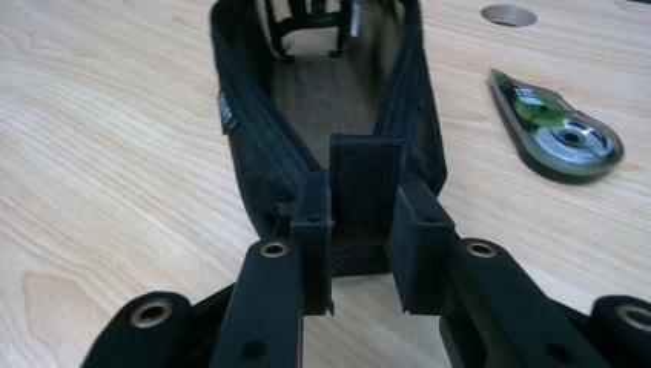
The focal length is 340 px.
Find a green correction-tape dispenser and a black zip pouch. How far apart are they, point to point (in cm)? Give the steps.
Green correction-tape dispenser: pixel (570, 149), depth ≈ 17.7 cm
Black zip pouch: pixel (326, 98), depth ≈ 23.6 cm
Offset across the image ≈ 13.7 cm
Depth offset = 23.6 - 17.7 = 5.9 cm
Straight-line distance = sqrt(offset across the image^2 + depth offset^2) = sqrt(13.7^2 + 5.9^2) = 14.9 cm
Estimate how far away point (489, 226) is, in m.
0.166
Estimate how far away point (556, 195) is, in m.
0.176
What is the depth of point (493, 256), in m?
0.069
